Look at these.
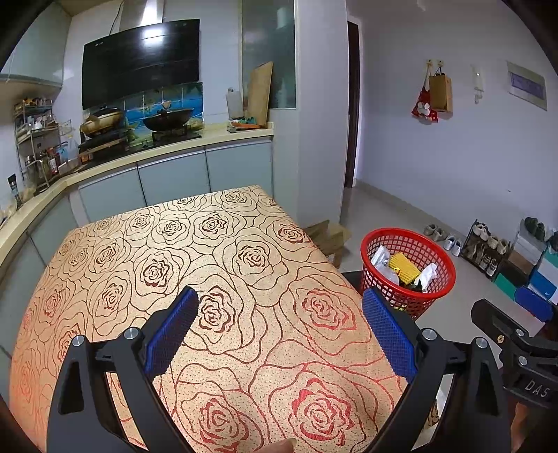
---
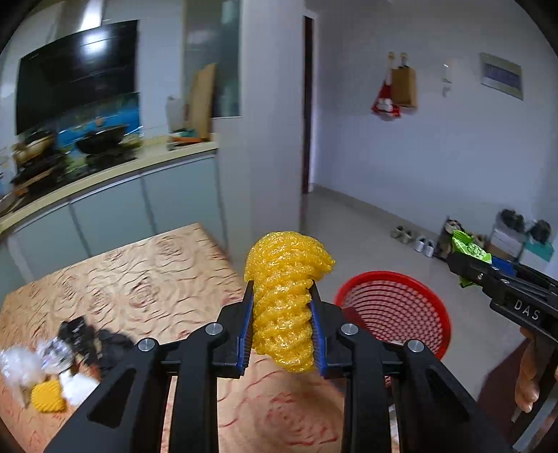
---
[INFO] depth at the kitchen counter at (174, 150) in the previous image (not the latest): 91.4 cm
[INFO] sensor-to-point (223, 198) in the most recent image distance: 112.6 cm
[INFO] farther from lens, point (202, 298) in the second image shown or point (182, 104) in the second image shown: point (182, 104) in the second image shown
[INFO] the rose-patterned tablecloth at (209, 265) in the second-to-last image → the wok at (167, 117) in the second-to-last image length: 99.3 cm
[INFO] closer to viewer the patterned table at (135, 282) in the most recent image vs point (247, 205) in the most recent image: the patterned table at (135, 282) in the most recent image
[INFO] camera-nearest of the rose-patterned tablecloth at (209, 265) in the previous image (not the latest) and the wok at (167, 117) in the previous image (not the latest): the rose-patterned tablecloth
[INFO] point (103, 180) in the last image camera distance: 69.4 cm
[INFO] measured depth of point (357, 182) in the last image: 206.2 cm
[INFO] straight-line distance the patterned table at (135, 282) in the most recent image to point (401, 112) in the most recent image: 198.5 cm
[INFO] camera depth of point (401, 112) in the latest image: 145.0 cm
